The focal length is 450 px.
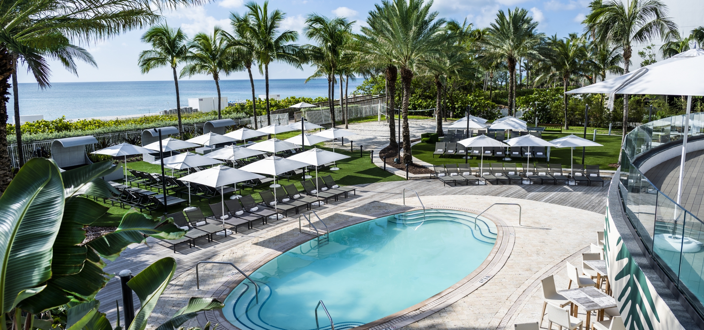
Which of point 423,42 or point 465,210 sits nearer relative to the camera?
point 465,210

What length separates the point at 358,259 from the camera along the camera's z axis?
13141 millimetres

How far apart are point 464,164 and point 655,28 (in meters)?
11.5

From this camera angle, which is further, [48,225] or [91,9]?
[91,9]

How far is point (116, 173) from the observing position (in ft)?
67.2

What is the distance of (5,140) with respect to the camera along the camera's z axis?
11258mm

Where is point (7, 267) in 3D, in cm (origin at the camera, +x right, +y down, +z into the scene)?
(-289, 86, 377)

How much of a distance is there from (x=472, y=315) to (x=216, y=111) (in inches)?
1433

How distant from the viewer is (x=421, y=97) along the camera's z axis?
162ft

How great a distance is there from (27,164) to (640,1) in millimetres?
24684

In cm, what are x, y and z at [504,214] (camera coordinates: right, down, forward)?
(534, 173, 1572)

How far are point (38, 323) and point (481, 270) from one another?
9.29m

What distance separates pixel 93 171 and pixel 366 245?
1002cm

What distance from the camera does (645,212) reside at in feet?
24.0

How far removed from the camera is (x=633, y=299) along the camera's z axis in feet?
22.4

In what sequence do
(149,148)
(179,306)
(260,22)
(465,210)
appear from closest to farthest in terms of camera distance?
(179,306) < (465,210) < (149,148) < (260,22)

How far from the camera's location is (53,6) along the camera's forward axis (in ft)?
33.8

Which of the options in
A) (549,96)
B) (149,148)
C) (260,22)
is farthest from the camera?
(549,96)

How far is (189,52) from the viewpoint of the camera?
103ft

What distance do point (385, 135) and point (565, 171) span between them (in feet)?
50.1

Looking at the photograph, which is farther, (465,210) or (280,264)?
(465,210)

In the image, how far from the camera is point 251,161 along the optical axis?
957 inches

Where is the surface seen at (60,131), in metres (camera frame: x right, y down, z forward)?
(-17.47, -1.99, 26.95)
